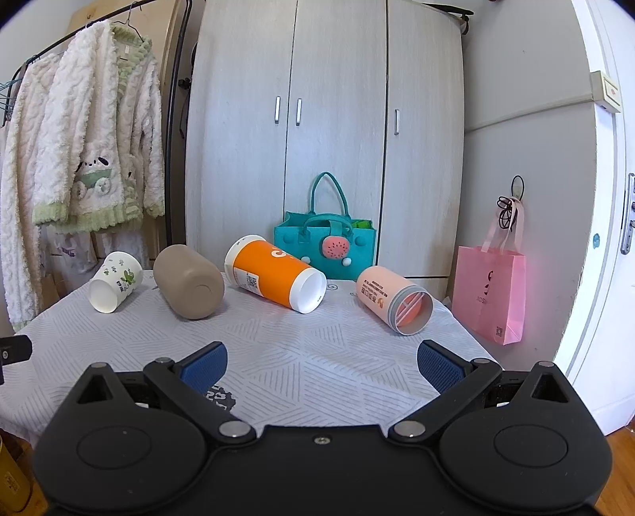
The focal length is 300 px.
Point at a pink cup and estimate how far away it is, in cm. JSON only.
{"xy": [393, 300], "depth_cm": 33.6}
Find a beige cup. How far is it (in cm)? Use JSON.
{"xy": [189, 282], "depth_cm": 31.6}
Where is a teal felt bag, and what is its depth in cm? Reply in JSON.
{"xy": [326, 250], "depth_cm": 83.8}
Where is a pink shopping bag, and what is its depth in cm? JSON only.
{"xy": [490, 294], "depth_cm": 80.9}
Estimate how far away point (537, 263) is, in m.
0.675
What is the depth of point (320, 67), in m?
0.855
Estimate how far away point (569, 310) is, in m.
0.544
